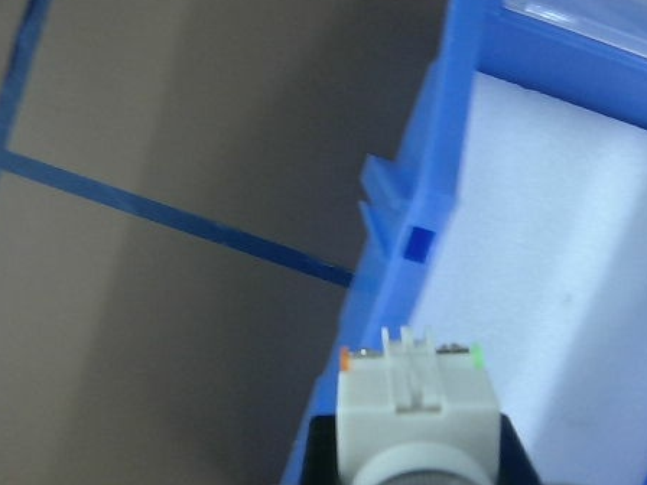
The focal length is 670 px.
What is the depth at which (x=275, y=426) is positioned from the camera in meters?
0.363

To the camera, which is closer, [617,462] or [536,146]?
[536,146]

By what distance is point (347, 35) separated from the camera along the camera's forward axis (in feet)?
1.023

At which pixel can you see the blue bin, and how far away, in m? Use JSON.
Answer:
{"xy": [420, 246], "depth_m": 0.195}

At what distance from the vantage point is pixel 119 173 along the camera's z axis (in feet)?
1.074

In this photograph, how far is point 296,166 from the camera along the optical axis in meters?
0.328

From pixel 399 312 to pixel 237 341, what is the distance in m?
0.166

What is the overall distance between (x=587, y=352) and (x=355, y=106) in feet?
0.559

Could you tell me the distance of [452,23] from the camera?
0.226 meters

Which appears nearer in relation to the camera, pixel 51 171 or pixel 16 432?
pixel 51 171

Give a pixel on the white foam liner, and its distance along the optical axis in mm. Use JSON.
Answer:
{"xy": [600, 298], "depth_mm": 328}

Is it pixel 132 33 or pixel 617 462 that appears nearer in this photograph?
pixel 132 33

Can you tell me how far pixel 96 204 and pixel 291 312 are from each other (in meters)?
0.110

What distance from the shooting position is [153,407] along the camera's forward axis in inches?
14.13

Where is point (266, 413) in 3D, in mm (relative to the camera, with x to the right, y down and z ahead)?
(-30, 90, 361)

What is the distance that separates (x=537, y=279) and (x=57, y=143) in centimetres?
24.1

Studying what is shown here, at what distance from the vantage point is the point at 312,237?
1.106ft

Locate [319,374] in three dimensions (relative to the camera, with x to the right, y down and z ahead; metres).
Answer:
(-0.002, 0.069, 0.355)

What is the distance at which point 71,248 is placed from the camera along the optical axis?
0.336 metres
